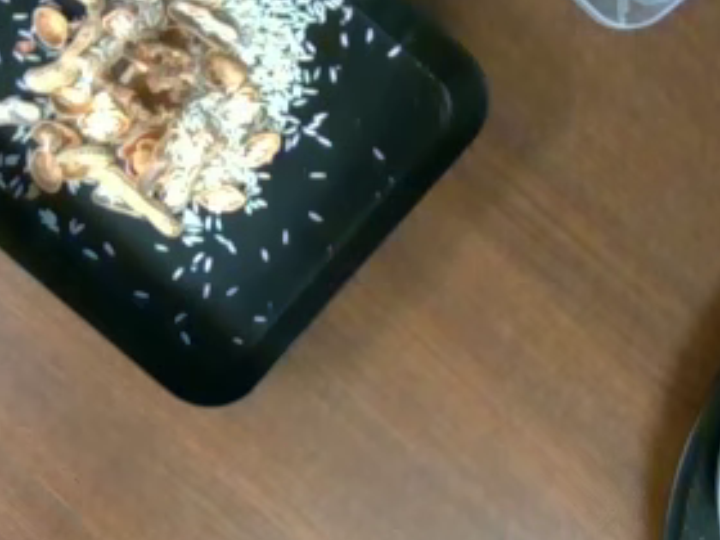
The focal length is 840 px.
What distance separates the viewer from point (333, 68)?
14.64 inches

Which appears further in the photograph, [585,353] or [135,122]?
[585,353]

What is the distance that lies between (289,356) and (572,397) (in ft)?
0.439

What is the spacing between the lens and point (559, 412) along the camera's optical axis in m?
0.397

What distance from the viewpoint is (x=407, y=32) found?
1.198 ft

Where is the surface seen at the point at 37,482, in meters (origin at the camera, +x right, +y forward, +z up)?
(-0.155, 0.395, -0.101)

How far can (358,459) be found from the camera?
0.398 meters

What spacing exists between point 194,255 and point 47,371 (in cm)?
9.0

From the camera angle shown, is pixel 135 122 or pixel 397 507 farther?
pixel 397 507

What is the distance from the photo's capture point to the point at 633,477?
401mm

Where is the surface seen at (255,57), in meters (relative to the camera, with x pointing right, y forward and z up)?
(-0.047, 0.369, 0.094)

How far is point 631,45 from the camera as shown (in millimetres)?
378

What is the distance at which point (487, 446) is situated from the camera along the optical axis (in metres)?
0.398

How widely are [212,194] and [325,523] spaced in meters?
0.165

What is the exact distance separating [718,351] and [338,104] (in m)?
0.211

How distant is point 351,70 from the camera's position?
372mm

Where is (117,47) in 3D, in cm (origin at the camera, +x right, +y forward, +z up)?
(-10.8, 36.3, 9.8)

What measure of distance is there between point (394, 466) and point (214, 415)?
3.48 inches

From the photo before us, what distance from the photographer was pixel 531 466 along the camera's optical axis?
0.400 meters

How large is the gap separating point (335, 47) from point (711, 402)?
235mm
